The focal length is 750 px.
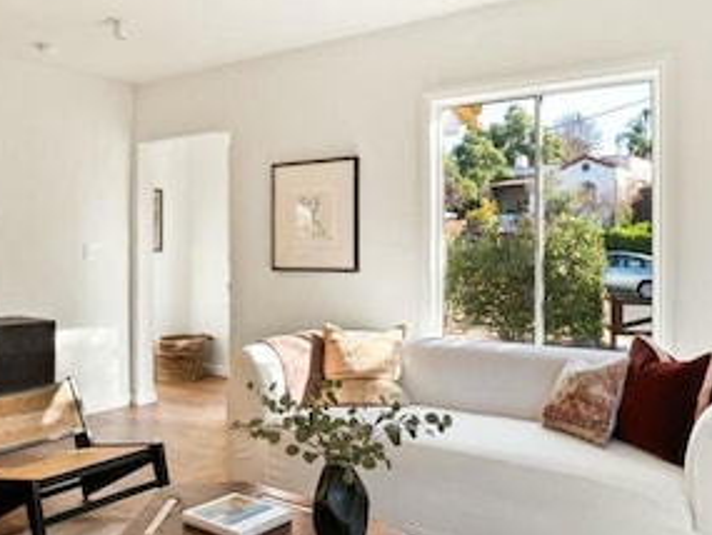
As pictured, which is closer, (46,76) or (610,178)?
(610,178)

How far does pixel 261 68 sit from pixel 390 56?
1109 mm

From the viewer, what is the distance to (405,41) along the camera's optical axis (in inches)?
173

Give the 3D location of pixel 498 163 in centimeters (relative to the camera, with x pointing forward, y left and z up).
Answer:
(410, -80, 58)

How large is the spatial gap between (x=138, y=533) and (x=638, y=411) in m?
1.86

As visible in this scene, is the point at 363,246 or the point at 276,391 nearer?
the point at 276,391

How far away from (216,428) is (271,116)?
218cm

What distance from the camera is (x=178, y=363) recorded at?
7.15m

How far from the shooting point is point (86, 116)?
574 centimetres

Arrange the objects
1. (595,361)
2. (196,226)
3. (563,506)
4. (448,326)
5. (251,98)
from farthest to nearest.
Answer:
1. (196,226)
2. (251,98)
3. (448,326)
4. (595,361)
5. (563,506)

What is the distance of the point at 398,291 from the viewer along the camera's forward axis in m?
4.46

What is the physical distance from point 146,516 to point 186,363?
4.65m

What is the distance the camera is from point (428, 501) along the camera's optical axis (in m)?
3.08

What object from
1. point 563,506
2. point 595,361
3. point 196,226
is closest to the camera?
point 563,506

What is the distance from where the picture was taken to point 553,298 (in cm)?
389

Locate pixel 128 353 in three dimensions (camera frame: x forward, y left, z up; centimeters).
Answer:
(608, 178, -67)

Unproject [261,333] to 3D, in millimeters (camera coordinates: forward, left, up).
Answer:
(5211, 638, -446)

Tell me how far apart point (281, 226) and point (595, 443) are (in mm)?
2741

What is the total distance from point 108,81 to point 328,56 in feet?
6.81

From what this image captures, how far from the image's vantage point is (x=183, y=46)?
4896 millimetres

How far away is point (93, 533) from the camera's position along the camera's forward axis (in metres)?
3.36

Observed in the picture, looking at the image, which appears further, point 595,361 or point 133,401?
point 133,401

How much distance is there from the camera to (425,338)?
4053mm
